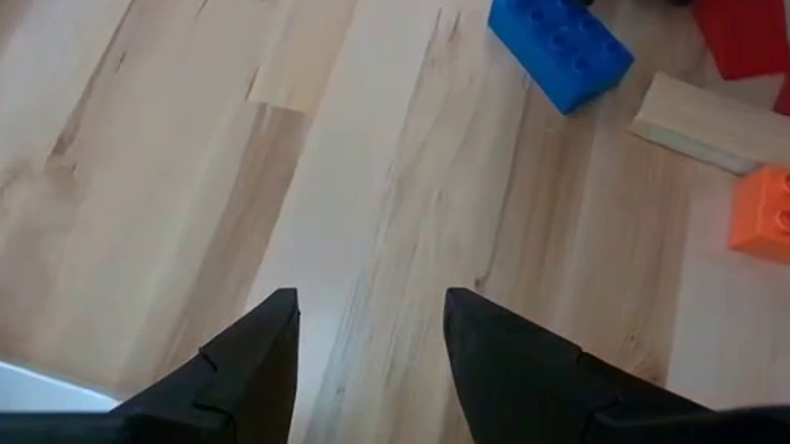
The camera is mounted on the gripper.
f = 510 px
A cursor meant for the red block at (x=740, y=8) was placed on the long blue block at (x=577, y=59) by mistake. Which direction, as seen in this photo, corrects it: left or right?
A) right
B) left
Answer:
A
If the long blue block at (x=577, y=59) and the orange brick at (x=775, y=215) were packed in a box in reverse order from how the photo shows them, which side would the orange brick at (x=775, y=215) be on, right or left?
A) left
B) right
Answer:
A
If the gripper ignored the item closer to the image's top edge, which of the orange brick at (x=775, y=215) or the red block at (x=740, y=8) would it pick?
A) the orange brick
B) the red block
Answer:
A
